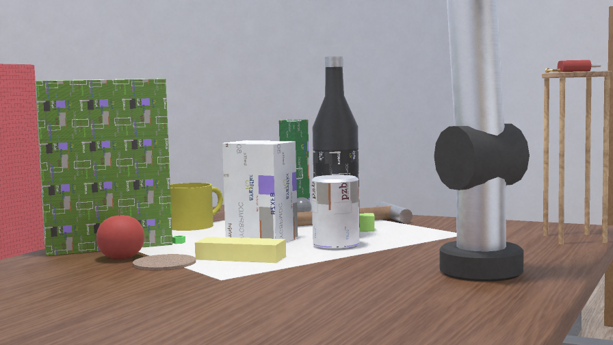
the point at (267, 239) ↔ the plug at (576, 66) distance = 0.55 meters.
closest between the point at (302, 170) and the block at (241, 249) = The block at (241, 249).
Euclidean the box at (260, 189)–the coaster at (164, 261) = 0.21 meters.
